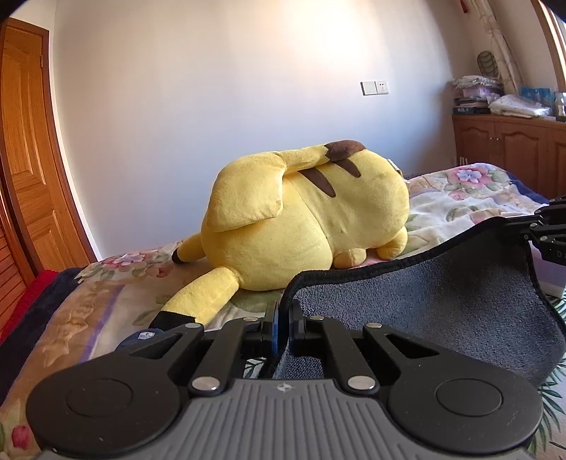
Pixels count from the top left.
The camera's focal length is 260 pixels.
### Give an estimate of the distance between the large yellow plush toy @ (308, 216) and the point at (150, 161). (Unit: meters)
They're about 1.253 m apart.

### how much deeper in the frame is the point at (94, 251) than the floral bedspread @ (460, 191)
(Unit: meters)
0.720 m more distance.

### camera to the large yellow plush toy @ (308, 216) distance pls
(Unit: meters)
That's 0.424 m.

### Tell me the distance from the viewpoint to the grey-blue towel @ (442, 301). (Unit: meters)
Close to 0.183 m.

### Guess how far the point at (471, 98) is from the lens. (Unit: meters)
Roughly 1.161 m from the viewpoint.

